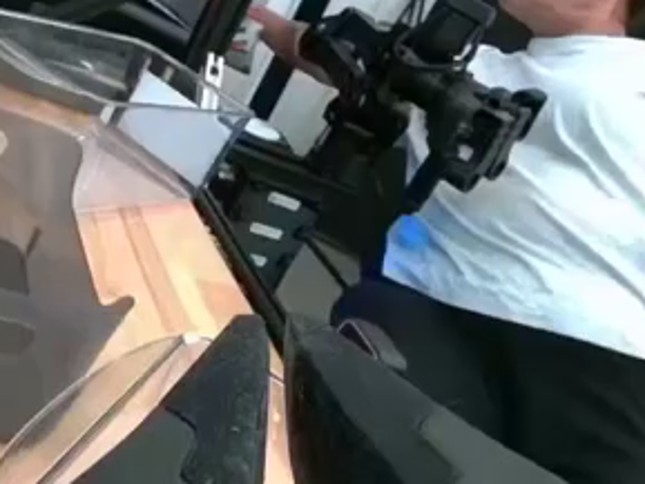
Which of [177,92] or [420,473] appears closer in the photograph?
[420,473]

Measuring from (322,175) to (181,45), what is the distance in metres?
0.237

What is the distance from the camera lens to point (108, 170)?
1.839ft

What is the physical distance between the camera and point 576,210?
77.8 cm

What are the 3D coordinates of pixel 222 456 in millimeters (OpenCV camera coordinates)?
(-9, 19, 64)

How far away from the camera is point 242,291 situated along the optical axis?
0.575m

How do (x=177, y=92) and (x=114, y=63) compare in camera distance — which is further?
(x=177, y=92)

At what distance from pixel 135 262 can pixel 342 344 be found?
439 mm

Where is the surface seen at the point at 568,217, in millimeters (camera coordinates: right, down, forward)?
(243, -26, 779)

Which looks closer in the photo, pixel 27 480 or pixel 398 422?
pixel 398 422

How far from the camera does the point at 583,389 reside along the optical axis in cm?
77.8

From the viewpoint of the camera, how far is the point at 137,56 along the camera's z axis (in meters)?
0.700

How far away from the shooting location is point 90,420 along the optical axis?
1.119 ft

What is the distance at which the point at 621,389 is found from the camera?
77.1 cm

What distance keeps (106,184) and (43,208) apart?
4.67 inches

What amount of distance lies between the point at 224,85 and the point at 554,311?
422 mm

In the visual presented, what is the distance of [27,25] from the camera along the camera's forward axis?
0.551 metres
